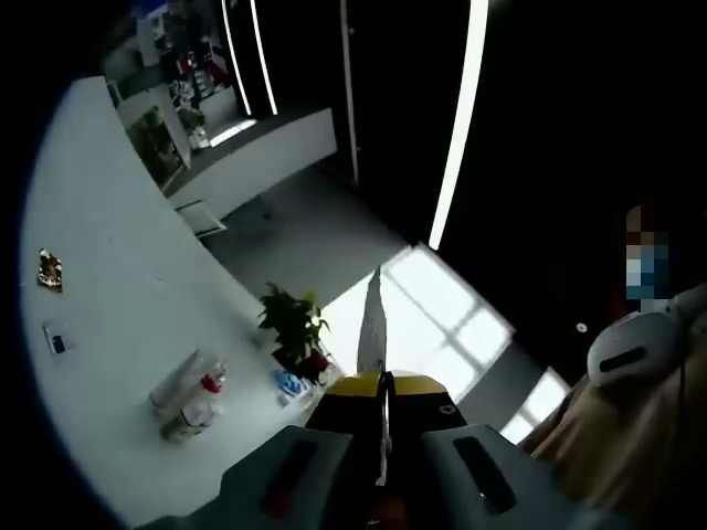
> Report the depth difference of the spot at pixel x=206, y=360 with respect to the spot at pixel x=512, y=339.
-2.08m
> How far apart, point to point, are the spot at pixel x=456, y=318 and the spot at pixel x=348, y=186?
2.47m
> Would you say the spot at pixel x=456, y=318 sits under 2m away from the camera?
no
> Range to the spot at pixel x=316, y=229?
2.99m
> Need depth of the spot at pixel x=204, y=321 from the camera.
0.58m
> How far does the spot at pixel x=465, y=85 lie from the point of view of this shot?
1.11m
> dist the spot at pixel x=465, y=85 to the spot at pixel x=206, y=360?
1.81m
